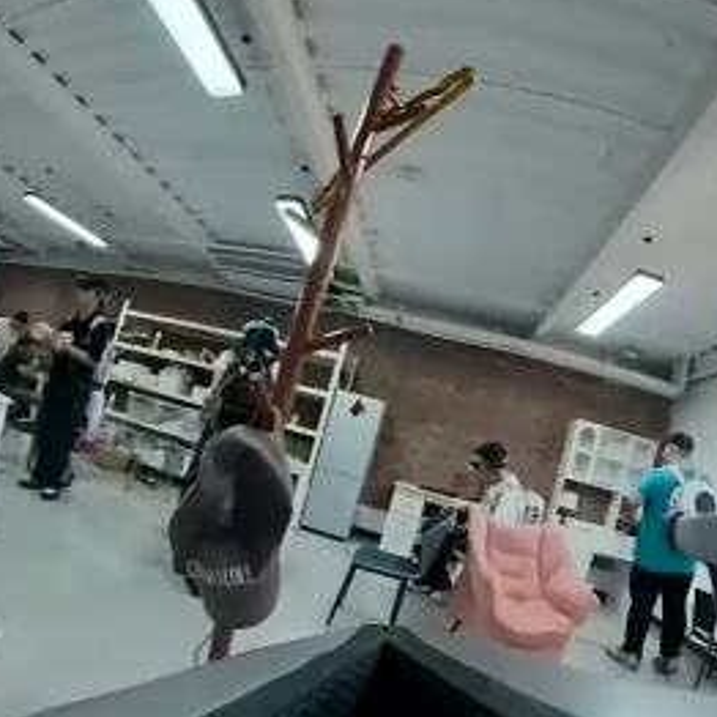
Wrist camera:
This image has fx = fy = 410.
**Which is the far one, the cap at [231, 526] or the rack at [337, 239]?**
Looking at the cap at [231, 526] and the rack at [337, 239], the one further back is the rack.

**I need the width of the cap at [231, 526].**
The cap at [231, 526] has a width of 12.9 centimeters.

